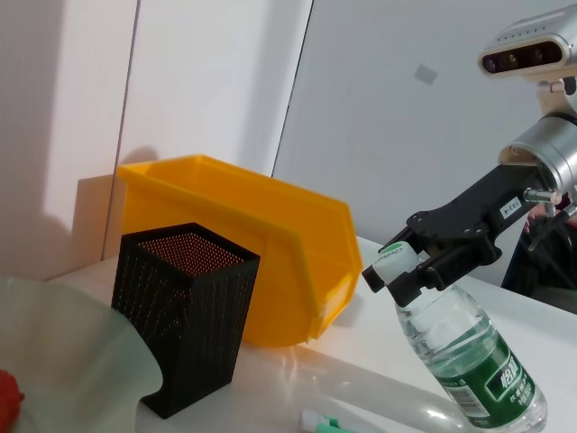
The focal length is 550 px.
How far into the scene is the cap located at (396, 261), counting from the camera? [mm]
It's 398 millimeters away.

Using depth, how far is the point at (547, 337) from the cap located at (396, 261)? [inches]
Close to 14.7 inches.

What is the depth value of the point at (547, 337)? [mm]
Looks like 665 millimeters.

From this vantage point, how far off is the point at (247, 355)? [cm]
Somewhere near 47.4 centimeters.

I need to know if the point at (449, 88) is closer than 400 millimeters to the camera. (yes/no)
No

